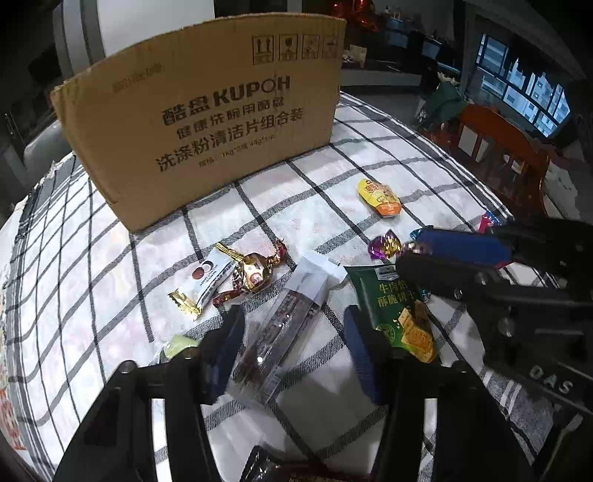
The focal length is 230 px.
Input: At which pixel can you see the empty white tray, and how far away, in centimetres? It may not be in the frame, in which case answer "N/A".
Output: N/A
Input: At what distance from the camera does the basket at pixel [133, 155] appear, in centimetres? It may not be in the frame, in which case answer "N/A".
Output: N/A
Input: Checking: how far is point [392, 291] from my camera right now, in centimetres?
Output: about 13.5 cm
Input: Locate the box with one point. It may not be in the frame, in which case answer "N/A".
Output: [207, 140]
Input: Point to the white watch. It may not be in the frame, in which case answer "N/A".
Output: N/A
Input: Give me the range from the camera to the soft woven checked cloth at pixel [111, 282]. Answer in centimetres. It may not be in the frame, in which case answer "N/A".
Output: about 14.9 cm
